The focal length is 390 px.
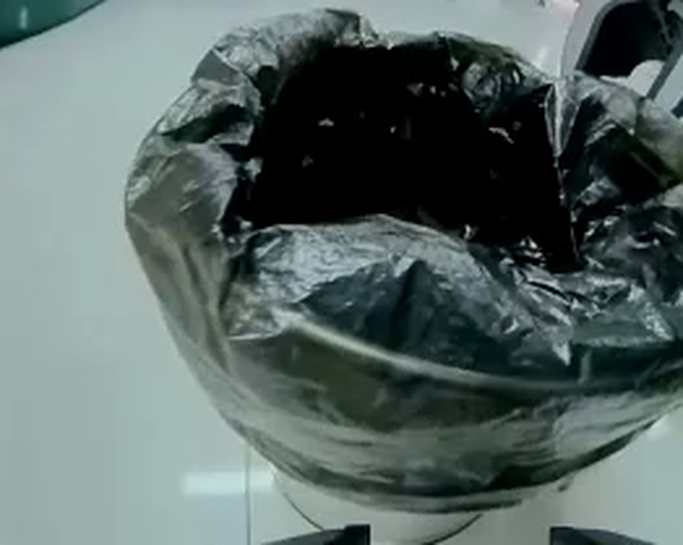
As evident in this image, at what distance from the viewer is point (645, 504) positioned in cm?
29.3

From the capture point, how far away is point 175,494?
33.1 cm

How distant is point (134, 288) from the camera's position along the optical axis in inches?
19.65

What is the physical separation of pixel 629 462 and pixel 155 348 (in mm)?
556

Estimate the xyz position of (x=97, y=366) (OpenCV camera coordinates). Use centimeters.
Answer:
(-27.4, 9.3, 42.1)

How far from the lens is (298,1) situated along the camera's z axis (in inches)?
65.36

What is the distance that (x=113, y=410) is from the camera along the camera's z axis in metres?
0.387

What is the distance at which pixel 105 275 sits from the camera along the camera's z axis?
1.685 ft

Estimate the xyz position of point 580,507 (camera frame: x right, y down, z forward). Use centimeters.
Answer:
(23.3, 23.7, 30.2)

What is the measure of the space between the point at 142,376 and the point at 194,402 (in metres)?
0.070

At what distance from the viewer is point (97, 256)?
53.7 centimetres

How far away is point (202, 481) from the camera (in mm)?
340

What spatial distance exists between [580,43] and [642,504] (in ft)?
1.493

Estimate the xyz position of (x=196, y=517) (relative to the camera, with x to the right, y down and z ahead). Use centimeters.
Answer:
(-14.1, 21.0, 31.7)

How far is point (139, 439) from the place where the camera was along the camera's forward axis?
367 mm

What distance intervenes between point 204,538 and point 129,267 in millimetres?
356
